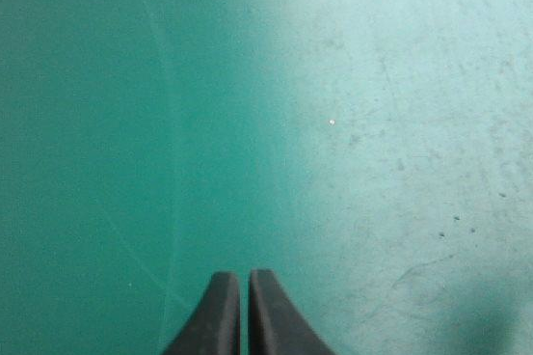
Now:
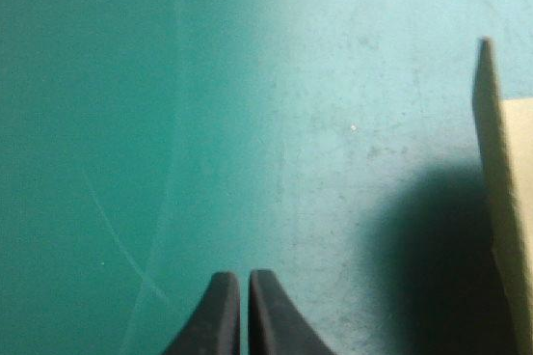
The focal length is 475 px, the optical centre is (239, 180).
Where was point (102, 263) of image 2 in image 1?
[129, 284]
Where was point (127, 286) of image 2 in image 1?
[153, 300]
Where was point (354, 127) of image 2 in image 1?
[332, 121]
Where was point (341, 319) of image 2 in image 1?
[347, 296]
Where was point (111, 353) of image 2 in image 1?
out of view
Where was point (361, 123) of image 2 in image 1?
[339, 116]
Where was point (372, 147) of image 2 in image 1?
[352, 135]
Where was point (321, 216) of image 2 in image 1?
[315, 207]
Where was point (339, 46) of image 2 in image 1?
[308, 51]
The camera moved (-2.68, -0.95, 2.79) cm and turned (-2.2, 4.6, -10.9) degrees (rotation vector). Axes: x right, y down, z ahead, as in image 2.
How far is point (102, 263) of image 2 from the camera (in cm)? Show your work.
In image 1: (129, 284)
Lens distortion: small
Without the rotation = (129, 284) rotated by (2.2, -4.6, 10.9) degrees = (73, 241)
Shift in x = 73 - 102 = -29 px
Pixels from centre = 73 - 239 = -166 px
Depth = (focal length · move right - pixels from centre · move ahead) / shift = (475 · (-2.68) - (-166) · 2.79) / (-29) = (-1273 - (-463.14)) / (-29) = -809.86 / (-29) = 27.9 cm
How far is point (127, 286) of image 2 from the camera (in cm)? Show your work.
In image 1: (153, 300)
Lens distortion: small
Without the rotation = (153, 300) rotated by (2.2, -4.6, 10.9) degrees = (94, 261)
Shift in x = 94 - 127 = -33 px
Pixels from centre = 94 - 239 = -145 px
Depth = (focal length · move right - pixels from centre · move ahead) / shift = (475 · (-2.68) - (-145) · 2.79) / (-33) = (-1273 - (-404.55)) / (-33) = -868.45 / (-33) = 26.3 cm
